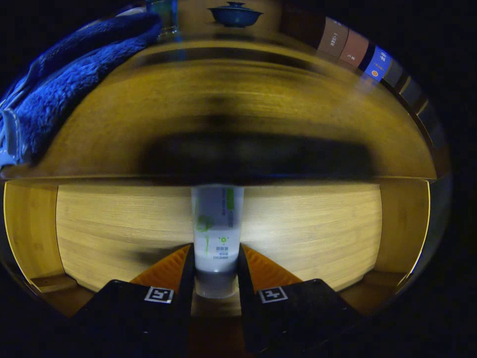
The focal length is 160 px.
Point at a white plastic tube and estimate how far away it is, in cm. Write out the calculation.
Position in the image: (210, 231)
Endpoints: (194, 241), (239, 241)
Size in the image = 239 - 194 = 45 px
Real size ~ 3.4 cm
Distance from the camera = focal length * real size / size in the image = 160 * 3.4 / 45 = 12.1 cm
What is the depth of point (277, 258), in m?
0.137
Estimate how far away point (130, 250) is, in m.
0.137
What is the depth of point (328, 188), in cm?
14.8
